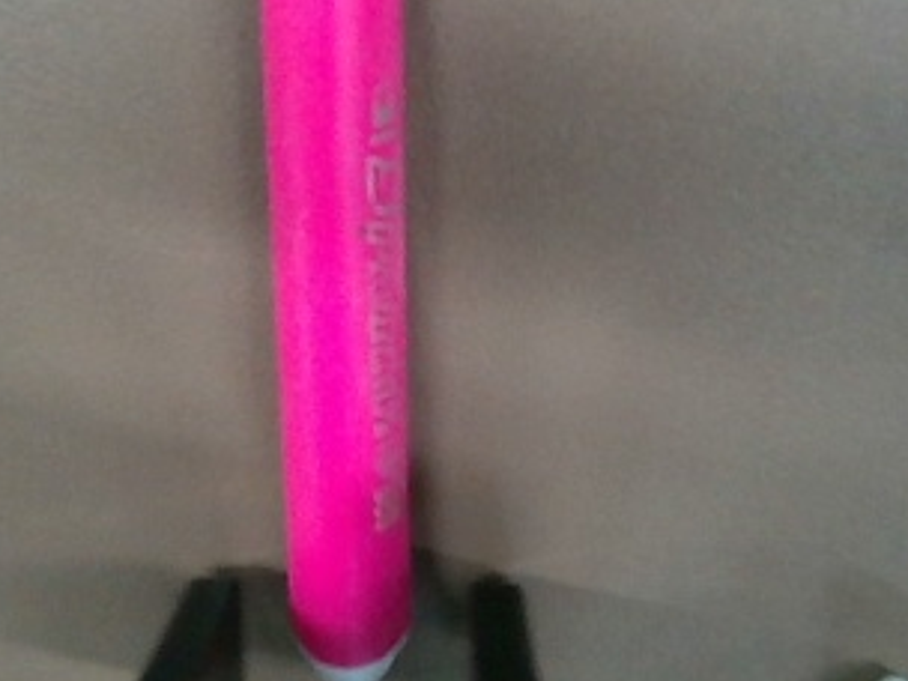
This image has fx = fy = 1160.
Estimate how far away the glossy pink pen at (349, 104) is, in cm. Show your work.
True span ≈ 1.5 cm
Opposite edges: (263, 106), (403, 104)
Span in pixels = √((403 − 263)² + (106 − 104)²) = 140 px
Depth = focal length × true span / span in pixels = 1160 × 1.5 / 140 = 12.4 cm
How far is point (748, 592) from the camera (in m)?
0.16
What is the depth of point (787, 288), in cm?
14.2
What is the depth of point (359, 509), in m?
0.14
